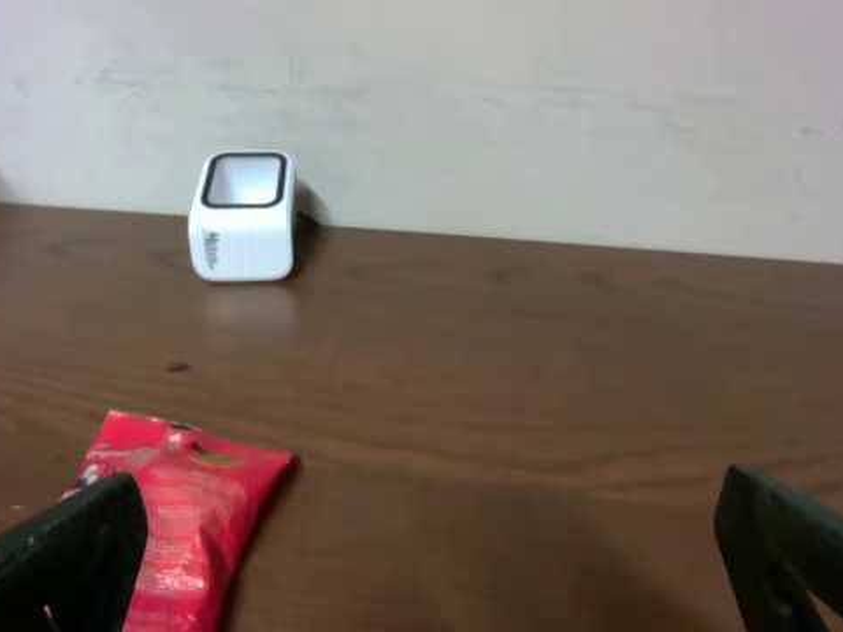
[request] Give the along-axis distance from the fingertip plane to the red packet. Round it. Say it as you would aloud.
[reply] Fourteen centimetres.
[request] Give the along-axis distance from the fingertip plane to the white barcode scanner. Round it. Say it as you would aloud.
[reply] Forty centimetres.
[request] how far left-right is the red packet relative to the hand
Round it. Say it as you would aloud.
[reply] Ten centimetres left.
